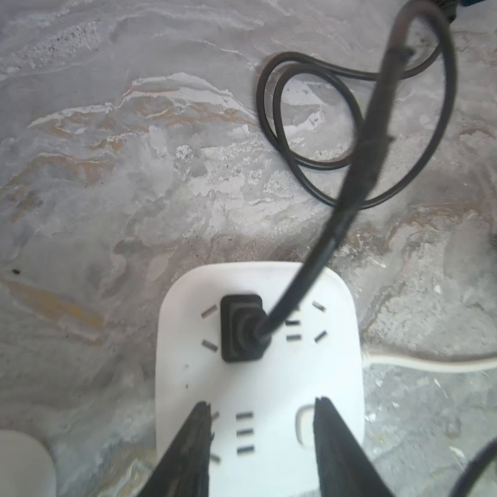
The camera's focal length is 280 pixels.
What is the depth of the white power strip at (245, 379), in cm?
12.7
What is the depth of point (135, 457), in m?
0.131
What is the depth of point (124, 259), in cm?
14.2
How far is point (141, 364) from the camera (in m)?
0.138
